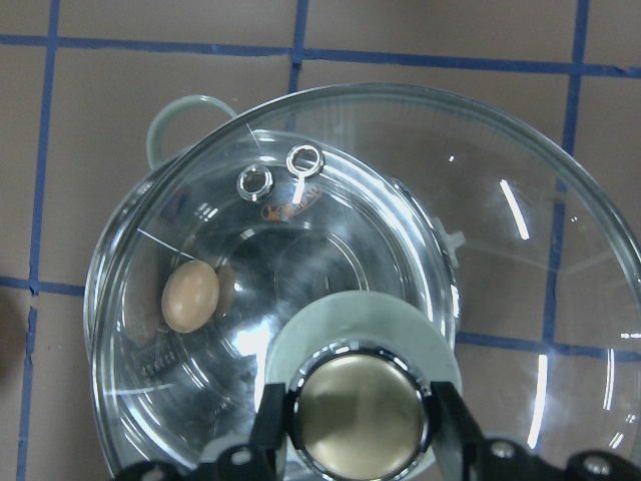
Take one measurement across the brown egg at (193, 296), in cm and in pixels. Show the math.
Physical size ≈ 3.0 cm
Edge pixels: (162, 296), (217, 296)
Size in the image = 217 - 162 = 55 px
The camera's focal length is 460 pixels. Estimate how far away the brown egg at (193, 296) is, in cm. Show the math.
Depth = focal length × physical size / size in the image = 460 × 3.0 / 55 = 25.1 cm
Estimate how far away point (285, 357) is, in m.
0.168
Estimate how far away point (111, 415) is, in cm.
21.0
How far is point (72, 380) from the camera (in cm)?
45.1
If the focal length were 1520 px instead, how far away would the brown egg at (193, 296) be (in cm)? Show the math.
Depth = focal length × physical size / size in the image = 1520 × 3.0 / 55 = 82.9 cm
